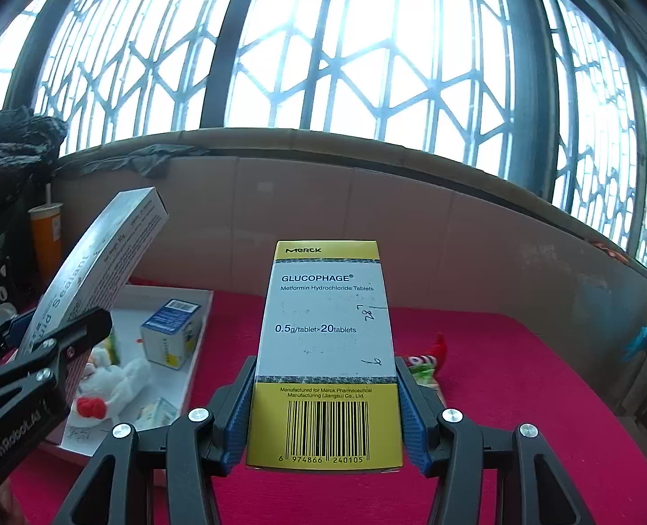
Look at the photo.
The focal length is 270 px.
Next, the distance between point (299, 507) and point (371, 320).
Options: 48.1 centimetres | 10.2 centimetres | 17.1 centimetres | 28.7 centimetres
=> 17.1 centimetres
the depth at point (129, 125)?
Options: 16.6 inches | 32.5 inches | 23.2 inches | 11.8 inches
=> 23.2 inches
